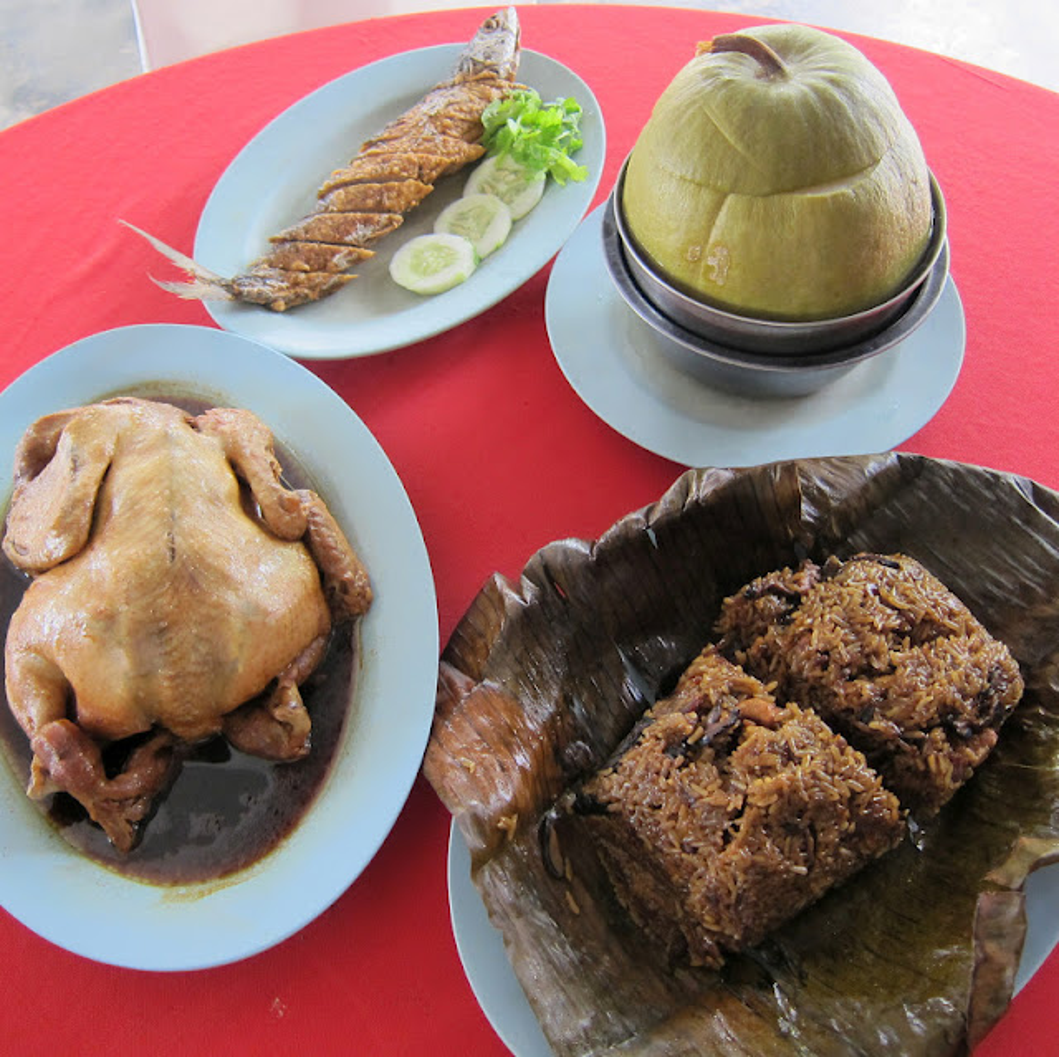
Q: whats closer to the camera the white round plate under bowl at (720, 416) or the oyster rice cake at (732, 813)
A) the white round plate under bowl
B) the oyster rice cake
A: B)
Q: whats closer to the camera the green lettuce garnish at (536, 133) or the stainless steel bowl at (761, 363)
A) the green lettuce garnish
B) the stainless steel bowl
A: B)
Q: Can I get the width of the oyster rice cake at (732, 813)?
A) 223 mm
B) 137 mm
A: B)
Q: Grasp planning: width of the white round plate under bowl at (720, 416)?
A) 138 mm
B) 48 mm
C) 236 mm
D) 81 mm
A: C)
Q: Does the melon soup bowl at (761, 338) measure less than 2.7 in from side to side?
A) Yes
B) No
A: B)
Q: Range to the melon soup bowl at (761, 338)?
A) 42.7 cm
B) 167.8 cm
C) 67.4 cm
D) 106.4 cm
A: C)
